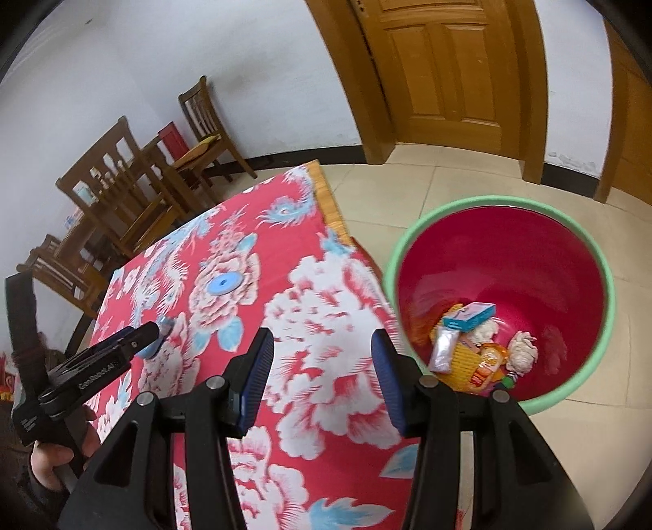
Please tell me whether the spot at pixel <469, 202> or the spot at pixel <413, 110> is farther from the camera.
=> The spot at pixel <413, 110>
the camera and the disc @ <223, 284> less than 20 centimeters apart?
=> No
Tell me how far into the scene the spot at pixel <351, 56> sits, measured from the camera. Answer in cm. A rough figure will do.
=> 88 centimeters
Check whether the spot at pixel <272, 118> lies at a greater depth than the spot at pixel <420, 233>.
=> Yes
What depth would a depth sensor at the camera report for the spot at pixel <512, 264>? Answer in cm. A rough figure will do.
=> 28 centimeters
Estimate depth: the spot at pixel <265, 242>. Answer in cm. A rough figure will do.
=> 30 centimeters
